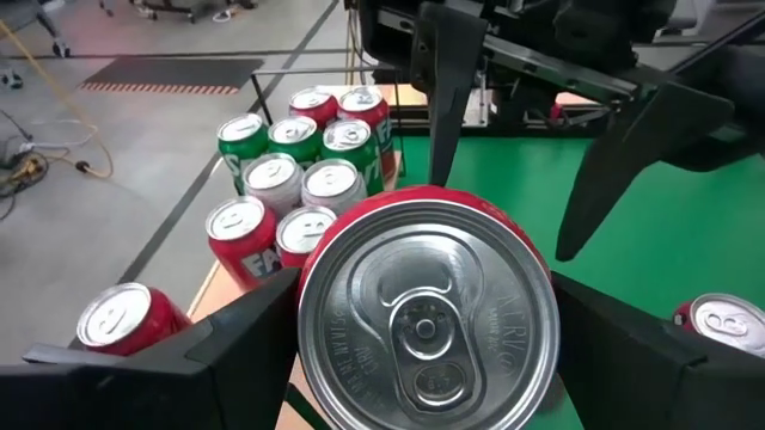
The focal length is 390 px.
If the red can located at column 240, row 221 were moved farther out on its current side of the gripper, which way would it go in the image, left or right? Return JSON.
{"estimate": "left"}

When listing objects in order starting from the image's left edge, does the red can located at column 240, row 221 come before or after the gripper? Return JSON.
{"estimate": "before"}

